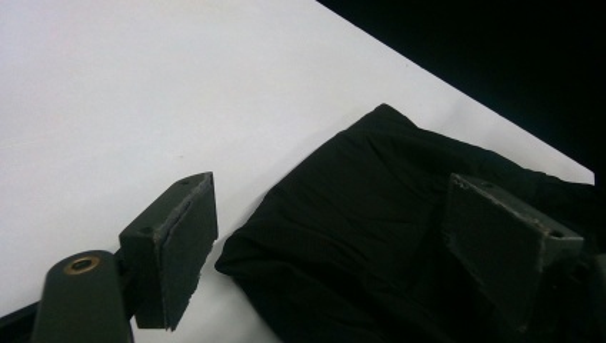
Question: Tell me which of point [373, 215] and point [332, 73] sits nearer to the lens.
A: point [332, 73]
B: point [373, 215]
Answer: B

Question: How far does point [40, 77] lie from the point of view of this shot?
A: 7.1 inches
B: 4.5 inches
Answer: A

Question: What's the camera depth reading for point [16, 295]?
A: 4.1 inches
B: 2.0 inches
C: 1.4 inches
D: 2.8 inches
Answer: A

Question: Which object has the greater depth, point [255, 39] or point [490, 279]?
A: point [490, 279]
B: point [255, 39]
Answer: B

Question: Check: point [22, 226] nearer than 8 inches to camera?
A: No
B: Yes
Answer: B

